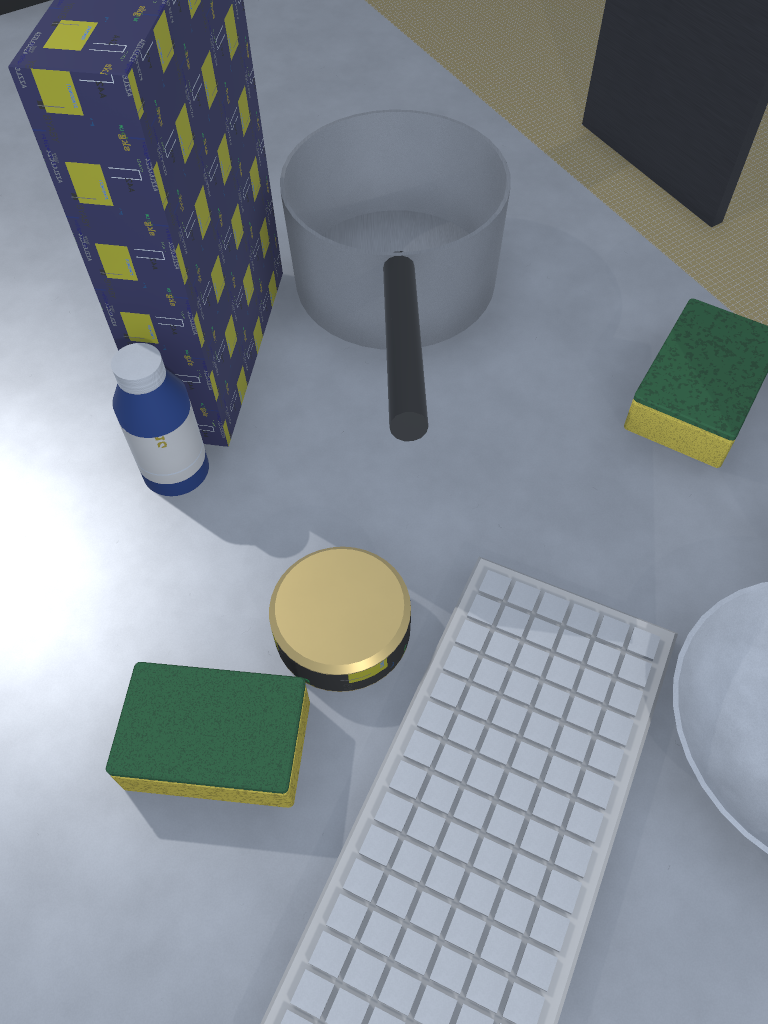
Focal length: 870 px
Input: Give an estimate of the distance between the sponge near (x=702, y=383) and the point at (x=657, y=957). Report lengths in mm.
Output: 363 mm
Input: Give an estimate of the distance between the can near (x=341, y=618) and the point at (x=728, y=301). Report lengths in mm.
Output: 1425 mm
Input: Give an estimate of the distance between the point at (x=345, y=590) and the pot near (x=393, y=208). Report lengths in mm.
Output: 393 mm
Input: Give an estimate of the distance between the point at (x=375, y=669) and the bottle near (x=158, y=421). Report lengths in mm.
Output: 203 mm
